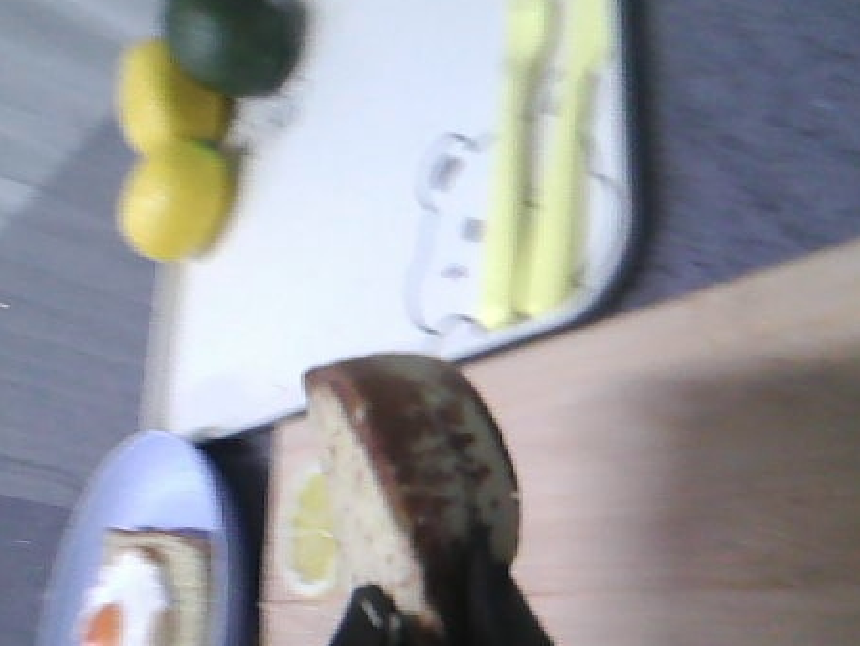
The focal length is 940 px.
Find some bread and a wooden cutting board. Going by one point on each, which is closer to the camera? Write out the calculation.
Bread: at (418, 468), depth ~ 10.9 cm
Wooden cutting board: at (780, 464), depth ~ 24.7 cm
Comparison: 10.9 < 24.7
Closer: bread
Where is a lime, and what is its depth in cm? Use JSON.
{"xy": [230, 37], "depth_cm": 53.0}
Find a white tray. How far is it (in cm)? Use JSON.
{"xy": [345, 253], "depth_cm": 47.2}
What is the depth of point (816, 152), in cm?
28.4
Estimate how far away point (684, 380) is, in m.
0.28
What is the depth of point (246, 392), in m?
0.51
